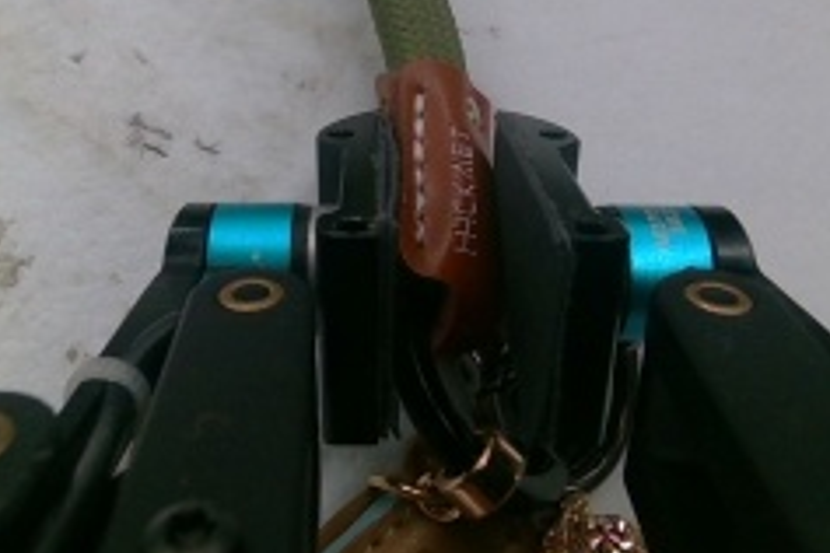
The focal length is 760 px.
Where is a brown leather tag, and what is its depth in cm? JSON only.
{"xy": [439, 110], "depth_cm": 9.4}
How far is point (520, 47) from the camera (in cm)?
13.5
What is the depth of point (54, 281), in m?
0.11
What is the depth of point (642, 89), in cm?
13.1
